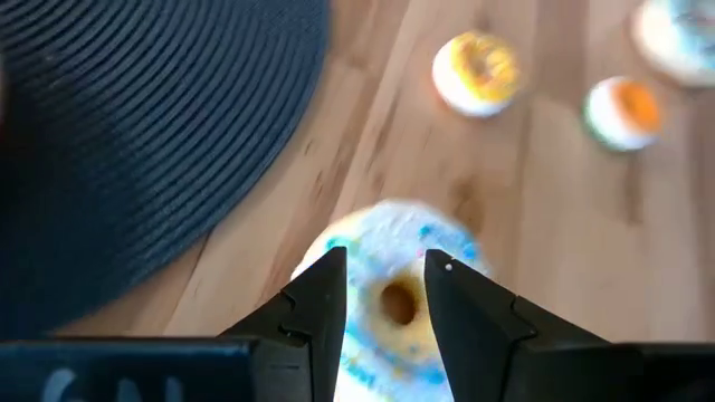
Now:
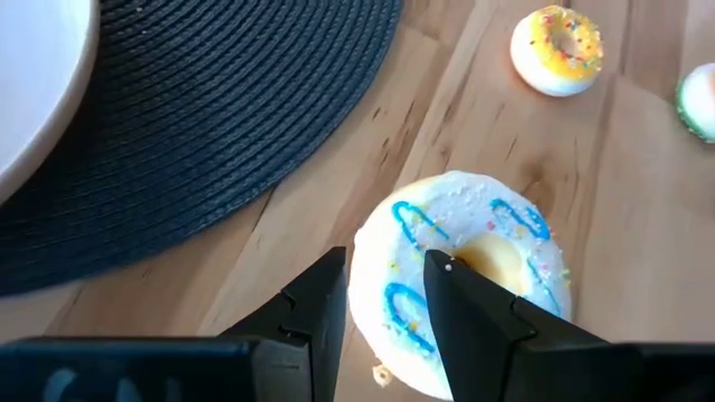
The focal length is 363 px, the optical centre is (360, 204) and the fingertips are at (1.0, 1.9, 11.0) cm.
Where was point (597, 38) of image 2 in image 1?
[513, 59]
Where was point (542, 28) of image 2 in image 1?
[460, 56]
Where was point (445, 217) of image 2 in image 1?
[376, 250]
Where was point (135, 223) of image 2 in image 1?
[61, 287]
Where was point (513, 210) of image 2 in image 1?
[441, 236]
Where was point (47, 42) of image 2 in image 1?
out of view
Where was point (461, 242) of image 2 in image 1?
[393, 273]
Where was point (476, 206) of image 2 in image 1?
[405, 236]
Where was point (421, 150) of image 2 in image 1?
[355, 179]
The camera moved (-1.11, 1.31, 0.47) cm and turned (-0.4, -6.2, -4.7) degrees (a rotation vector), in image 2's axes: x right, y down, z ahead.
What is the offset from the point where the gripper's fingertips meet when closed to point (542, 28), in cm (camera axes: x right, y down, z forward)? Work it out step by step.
Match in image 1: (460, 56)
Lens distortion: small
Corrected for the turn = (460, 56) rotated by (0.4, 6.2, 4.7) degrees = (517, 58)
Shift in y = 58 - 28 = 30 px
Pixels from centre = 58 - 204 = -146 px
Depth = (focal length × move down - pixels from centre × move ahead) / shift = (363 × 1.31 - (-146) × 0.47) / 30 = (475.53 - (-68.62)) / 30 = 544.15 / 30 = 18.1 cm
Right of the camera ≈ 9.2 cm
Down from the camera ≈ -8.9 cm
Offset = (right, down, depth) - fingertips = (9.2, -8.9, 18.1) - (1.0, 1.9, 11.0) = (8.2, -10.8, 7.1) cm
Between the fingers? no
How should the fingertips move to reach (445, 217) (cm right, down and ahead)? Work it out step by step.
Match in image 1: (376, 250)
Lens distortion: small
Corrected for the turn = (376, 250) rotated by (0.4, 6.2, 4.7) degrees = (412, 251)
Shift in y = 251 - 217 = 34 px
Pixels from centre = 251 - 204 = 47 px
Depth = (focal length × move down - pixels from centre × move ahead) / shift = (363 × 1.31 - 47 × 0.47) / 34 = (475.53 - 22.09) / 34 = 453.44 / 34 = 13.3 cm
Right of the camera = (x - centre x) × depth / focal length = (445 - 360) × 13.3 / 363 = 3.1 cm
Down from the camera = (y - centre y) × depth / focal length = (217 - 204) × 13.3 / 363 = 0.5 cm
Offset = (right, down, depth) - fingertips = (3.1, 0.5, 13.3) - (1.0, 1.9, 11.0) = (2.1, -1.4, 2.3) cm
Between the fingers? no
